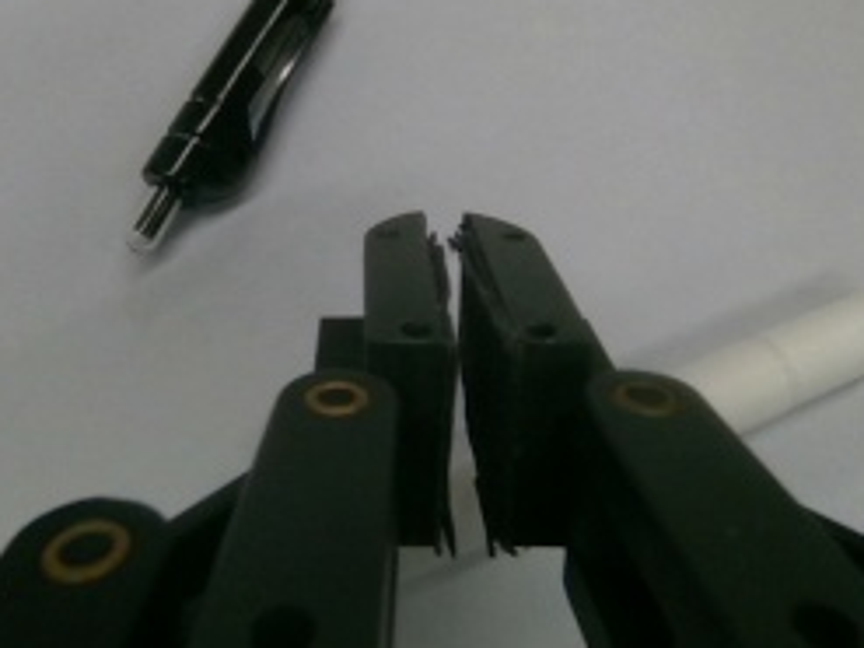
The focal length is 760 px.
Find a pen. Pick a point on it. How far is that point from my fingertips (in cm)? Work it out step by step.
Where the fingertips would meet: pixel (429, 285), depth ≈ 11.4 cm
Pen: pixel (278, 33), depth ≈ 14.0 cm
Ahead = object depth - fingertip depth = 14.0 - 11.4 = 2.6 cm
Right of the fingertips ≈ -2.6 cm
Down from the fingertips ≈ -4.5 cm
Straight-line distance = sqrt(ahead^2 + right^2 + down^2) = sqrt(2.6^2 + (-2.6)^2 + (-4.5)^2) = 5.8 cm
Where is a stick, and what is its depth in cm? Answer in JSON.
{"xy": [785, 352], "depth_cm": 12.8}
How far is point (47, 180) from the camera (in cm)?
13.7
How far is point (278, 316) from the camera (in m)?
0.130
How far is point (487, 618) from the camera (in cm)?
11.5
